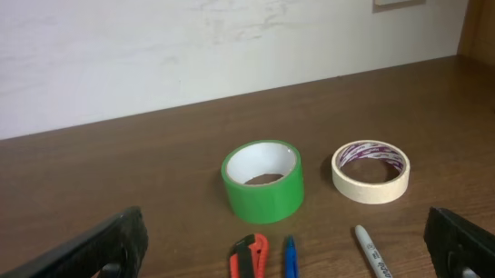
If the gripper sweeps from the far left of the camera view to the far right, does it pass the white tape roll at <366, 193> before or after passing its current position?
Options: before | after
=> after
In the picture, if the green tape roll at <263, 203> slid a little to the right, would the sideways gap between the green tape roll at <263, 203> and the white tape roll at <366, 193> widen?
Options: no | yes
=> no
